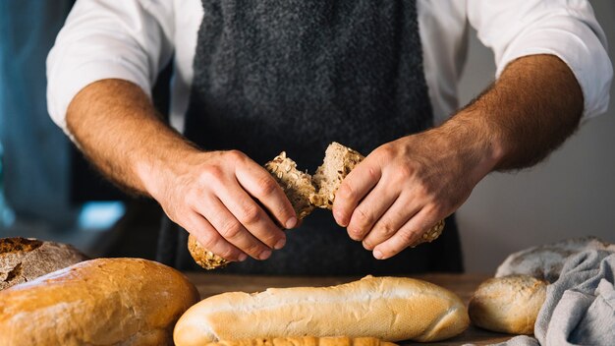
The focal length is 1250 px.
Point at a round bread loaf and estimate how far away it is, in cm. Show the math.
Location: (508, 304)
Edge pixels: (470, 314), (545, 294)
Apparent span = √((545 - 470)² + (314 - 294)²) = 78 px
Physical span ≈ 7.0 cm
Depth = focal length · physical span / apparent span = 1250 · 7.0 / 78 = 112.2 cm
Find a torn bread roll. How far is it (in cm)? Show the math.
Location: (306, 195)
Edge pixels: (188, 238), (443, 220)
Apparent span = √((443 - 188)² + (238 - 220)²) = 256 px
Physical span ≈ 22.7 cm
Depth = focal length · physical span / apparent span = 1250 · 22.7 / 256 = 110.8 cm
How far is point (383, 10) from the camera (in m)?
1.37
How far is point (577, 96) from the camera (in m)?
1.28
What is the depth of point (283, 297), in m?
1.05
